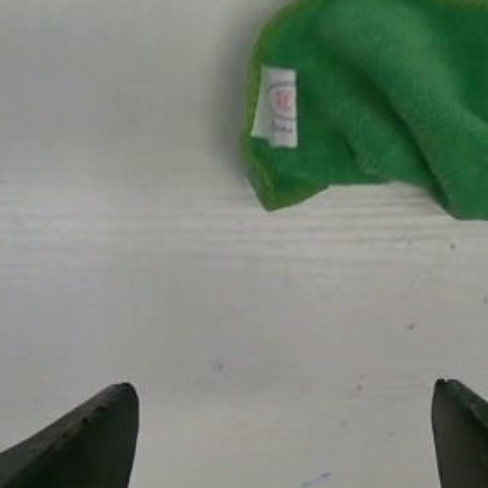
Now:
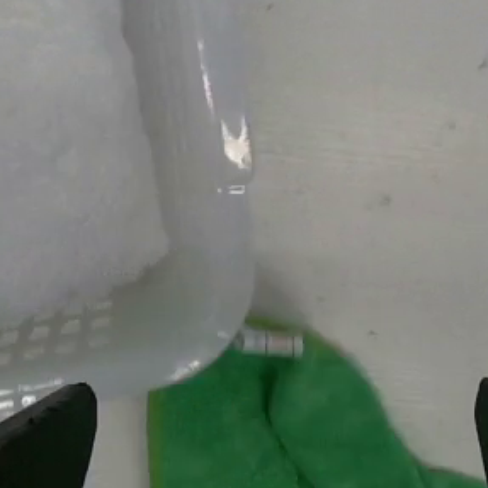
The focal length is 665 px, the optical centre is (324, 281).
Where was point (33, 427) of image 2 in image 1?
on the gripper
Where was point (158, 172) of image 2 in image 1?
out of view
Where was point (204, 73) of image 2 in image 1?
out of view
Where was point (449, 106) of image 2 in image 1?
out of view
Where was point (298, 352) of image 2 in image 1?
out of view
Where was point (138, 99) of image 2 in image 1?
out of view
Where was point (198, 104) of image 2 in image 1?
out of view
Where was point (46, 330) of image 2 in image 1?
out of view
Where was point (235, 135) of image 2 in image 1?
out of view
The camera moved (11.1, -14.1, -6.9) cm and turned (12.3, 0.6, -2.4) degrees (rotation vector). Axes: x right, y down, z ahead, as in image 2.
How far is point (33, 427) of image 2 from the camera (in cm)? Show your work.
In image 1: it moves with the camera, so can't triangulate
Depth: about 11.3 cm
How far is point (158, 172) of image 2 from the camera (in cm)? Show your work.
In image 1: out of view, so can't triangulate
Depth: about 21.3 cm
